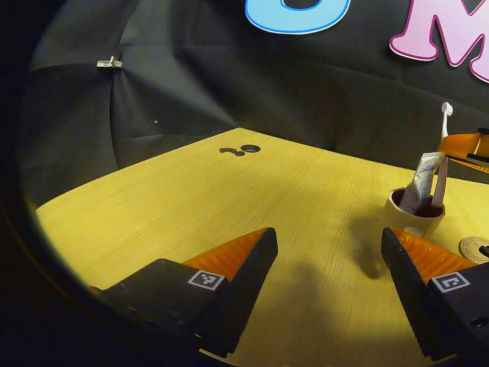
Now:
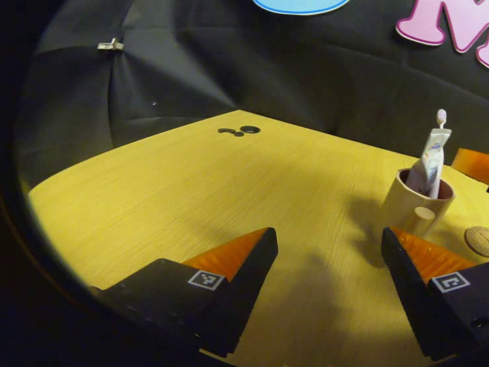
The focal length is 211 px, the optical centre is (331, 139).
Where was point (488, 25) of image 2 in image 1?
[481, 36]
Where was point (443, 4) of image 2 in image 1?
[435, 17]
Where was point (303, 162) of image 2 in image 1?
[303, 180]
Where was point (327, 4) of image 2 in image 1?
[321, 23]
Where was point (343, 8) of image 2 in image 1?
[337, 25]
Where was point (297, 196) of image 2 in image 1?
[297, 213]
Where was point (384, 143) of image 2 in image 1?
[381, 158]
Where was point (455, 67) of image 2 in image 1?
[449, 81]
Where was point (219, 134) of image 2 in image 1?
[220, 154]
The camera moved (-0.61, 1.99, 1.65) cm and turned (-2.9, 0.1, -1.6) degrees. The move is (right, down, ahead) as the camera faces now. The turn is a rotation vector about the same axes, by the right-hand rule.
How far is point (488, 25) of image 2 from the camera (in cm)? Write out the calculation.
Same point in image 1: (481, 36)
Lens distortion: too large to triangulate
Depth: about 32.4 cm
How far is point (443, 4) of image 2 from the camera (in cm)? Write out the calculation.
Same point in image 1: (435, 17)
Lens distortion: too large to triangulate
Depth: about 33.4 cm
